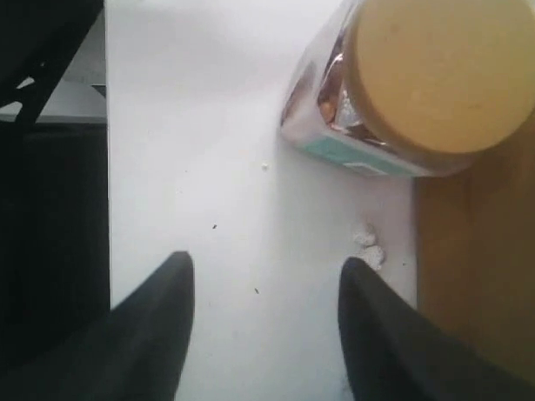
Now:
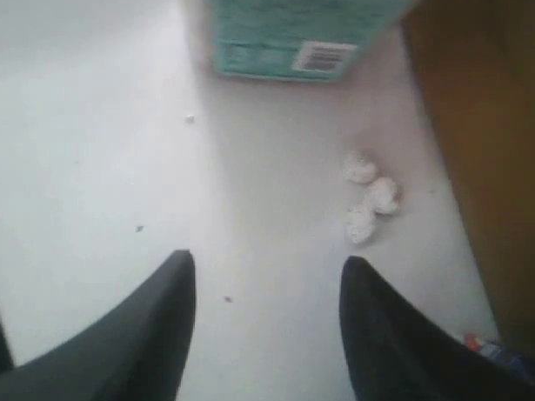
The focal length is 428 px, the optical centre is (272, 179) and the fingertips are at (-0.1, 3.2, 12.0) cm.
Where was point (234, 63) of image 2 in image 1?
[311, 150]
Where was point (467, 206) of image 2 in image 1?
[423, 280]
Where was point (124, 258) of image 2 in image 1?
[199, 243]
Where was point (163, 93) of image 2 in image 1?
[252, 145]
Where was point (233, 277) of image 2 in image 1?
[264, 276]
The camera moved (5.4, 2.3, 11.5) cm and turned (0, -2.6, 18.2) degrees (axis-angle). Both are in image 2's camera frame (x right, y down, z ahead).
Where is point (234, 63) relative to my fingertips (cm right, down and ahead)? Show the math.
Same point in image 1: (311, 150)
Lens distortion: small
Without the rotation = (311, 150) rotated by (0, 2.6, -18.2) degrees = (319, 136)
Disparity in x = 319 − 234 = 85 px
Pixels from centre = 319 − 272 = 47 px
Depth = (focal length × move right − pixels from centre × move ahead) ÷ disparity = (428 × 5.4 − 47 × 11.5) ÷ 85 = (2311.2 − 540.5) ÷ 85 = 1770.7 ÷ 85 = 20.8 cm
Right of the camera = (x − centre x) × depth ÷ focal length = (234 − 272) × 20.8 ÷ 428 = -1.8 cm
Down from the camera = (y − centre y) × depth ÷ focal length = (63 − 179) × 20.8 ÷ 428 = -5.6 cm
Offset = (right, down, depth) − fingertips = (-1.8, -5.6, 20.8) − (-0.1, 3.2, 12.0) = (-1.7, -8.8, 8.8) cm
Between the fingers? no
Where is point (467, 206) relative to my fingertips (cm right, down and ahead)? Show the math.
Same point in image 1: (423, 280)
Lens distortion: small, but the shift is too small to rely on once the turn is undone
Estimated depth ≈ 23.2 cm
Right of the camera = (x − centre x) × depth ÷ focal length = (467 − 272) × 23.2 ÷ 428 = 10.6 cm
Down from the camera = (y − centre y) × depth ÷ focal length = (206 − 179) × 23.2 ÷ 428 = 1.5 cm
Offset = (right, down, depth) − fingertips = (10.6, 1.5, 23.2) − (-0.1, 3.2, 12.0) = (10.7, -1.7, 11.2) cm
Between the fingers? no
